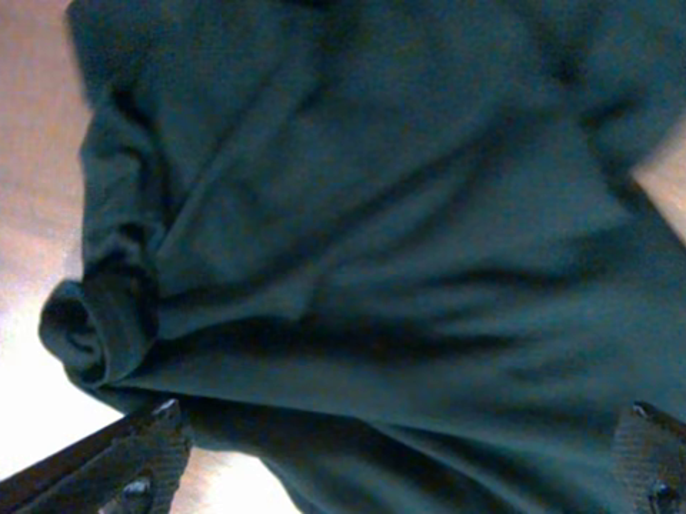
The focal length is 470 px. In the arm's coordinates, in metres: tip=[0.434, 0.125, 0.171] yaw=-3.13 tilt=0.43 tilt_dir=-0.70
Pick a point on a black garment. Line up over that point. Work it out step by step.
Black garment: at (393, 277)
Going straight down, the gripper lands at: (506, 272)
Error right in the image ≈ -0.067 m
Error up in the image ≈ -0.007 m
Image right, in the arm's axes = (cos(yaw), sin(yaw)) = (cos(-3.13), sin(-3.13)) = (-1.000, -0.012)
Image up, in the arm's axes = (-sin(yaw), cos(yaw)) = (0.012, -1.000)
Move = error right × image right + error up × image up = -0.067 × (-1.000, -0.012) + (-0.007) × (0.012, -1.000) = (0.067, 0.008) m
New position = tip + move = (0.434, 0.125) + (0.067, 0.008) = (0.501, 0.133) m
Length of the move = √(0.067² + 0.008²) = 0.067 m
Already lined up (within 0.02 m)? 0.067 ≥ 0.02, so no
